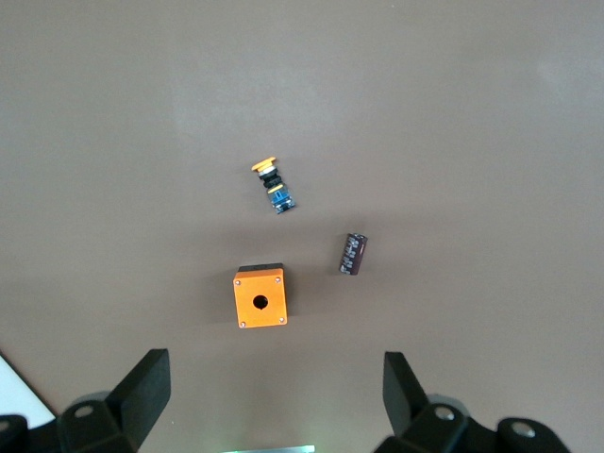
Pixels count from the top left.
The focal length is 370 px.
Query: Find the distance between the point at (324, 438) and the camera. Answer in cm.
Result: 66.0 cm
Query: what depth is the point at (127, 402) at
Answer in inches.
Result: 4.5 in
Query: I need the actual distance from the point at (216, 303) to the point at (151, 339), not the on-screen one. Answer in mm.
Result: 128 mm
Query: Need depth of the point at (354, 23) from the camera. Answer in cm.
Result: 52.2 cm
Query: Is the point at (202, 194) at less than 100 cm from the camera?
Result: Yes
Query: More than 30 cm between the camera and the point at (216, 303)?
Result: Yes
